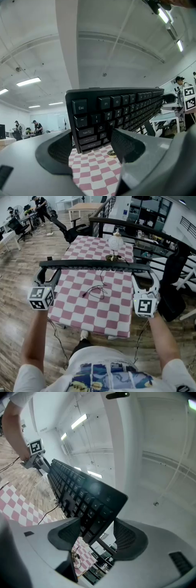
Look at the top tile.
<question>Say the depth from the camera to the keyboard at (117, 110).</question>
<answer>Roughly 9.5 cm.</answer>
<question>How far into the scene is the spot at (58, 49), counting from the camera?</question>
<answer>Roughly 171.9 cm.</answer>
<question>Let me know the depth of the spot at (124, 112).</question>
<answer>Roughly 10.1 cm.</answer>
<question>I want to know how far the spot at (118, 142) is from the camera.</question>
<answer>Roughly 7.0 cm.</answer>
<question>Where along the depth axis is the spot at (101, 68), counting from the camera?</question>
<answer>Roughly 304.6 cm.</answer>
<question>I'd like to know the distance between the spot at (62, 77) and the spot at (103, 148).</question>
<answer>Roughly 377.5 cm.</answer>
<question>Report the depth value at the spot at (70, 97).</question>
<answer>Roughly 6.6 cm.</answer>
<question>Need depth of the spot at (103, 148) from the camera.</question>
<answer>Roughly 75.1 cm.</answer>
